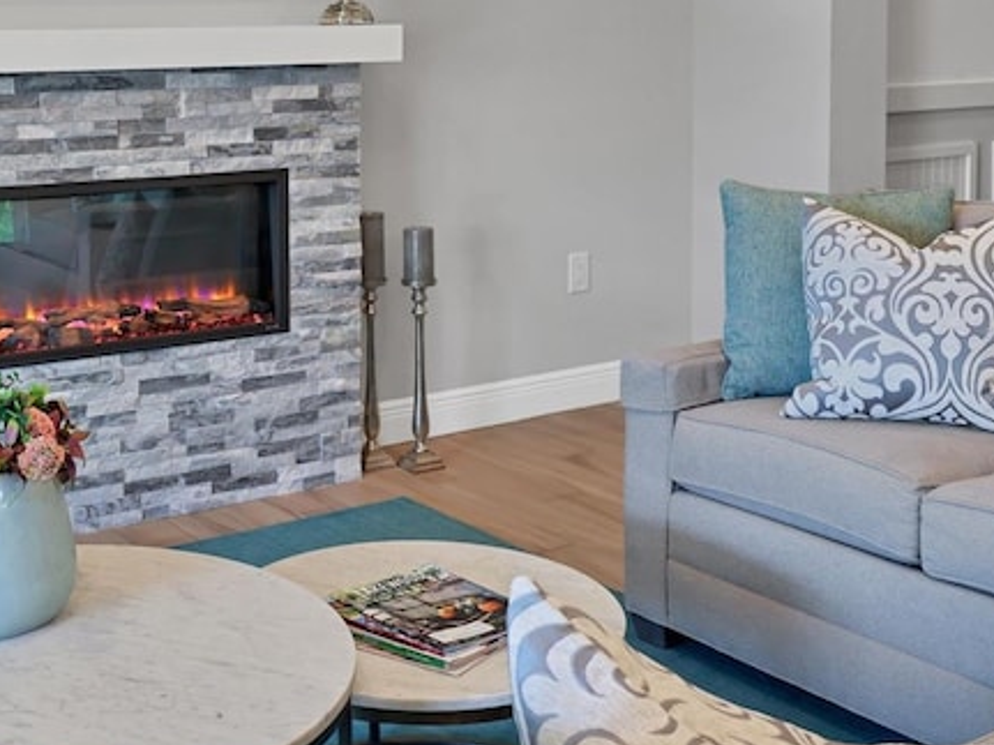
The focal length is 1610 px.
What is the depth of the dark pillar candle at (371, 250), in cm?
437.1
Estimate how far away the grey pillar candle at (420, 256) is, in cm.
439.5
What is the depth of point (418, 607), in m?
2.318
